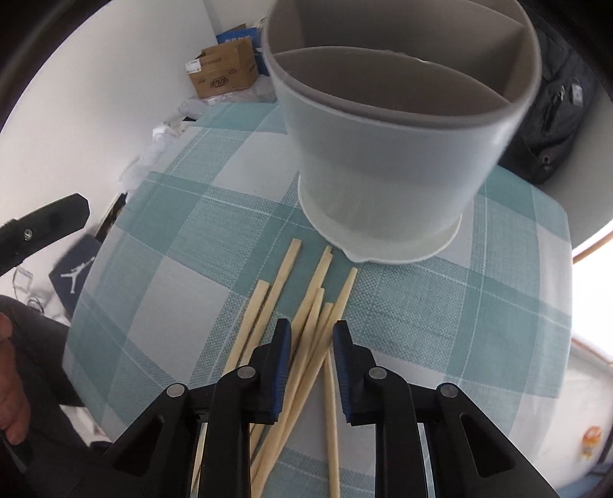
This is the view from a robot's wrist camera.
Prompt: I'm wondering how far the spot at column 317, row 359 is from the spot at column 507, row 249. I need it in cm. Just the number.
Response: 16.1

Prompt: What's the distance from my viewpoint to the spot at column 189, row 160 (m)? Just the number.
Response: 0.197

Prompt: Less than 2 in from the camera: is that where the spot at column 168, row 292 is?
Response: No.

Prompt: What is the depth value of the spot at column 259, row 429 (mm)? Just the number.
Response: 109

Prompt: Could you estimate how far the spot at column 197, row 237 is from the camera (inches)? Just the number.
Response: 6.4

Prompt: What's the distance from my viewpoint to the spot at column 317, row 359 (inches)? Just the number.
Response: 4.8

